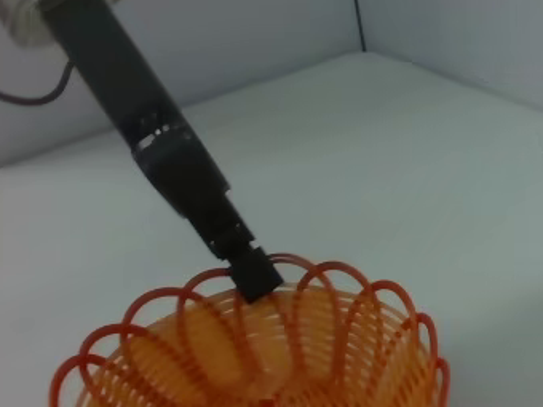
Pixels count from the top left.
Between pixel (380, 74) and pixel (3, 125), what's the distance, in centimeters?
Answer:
33.5 centimeters
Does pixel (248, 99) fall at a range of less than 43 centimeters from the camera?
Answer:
No
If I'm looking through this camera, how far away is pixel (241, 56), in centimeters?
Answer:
92.8 centimeters
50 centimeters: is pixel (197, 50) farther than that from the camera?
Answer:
Yes
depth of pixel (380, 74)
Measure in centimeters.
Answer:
90.4 centimeters
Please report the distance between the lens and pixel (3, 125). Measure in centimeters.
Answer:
86.0 centimeters
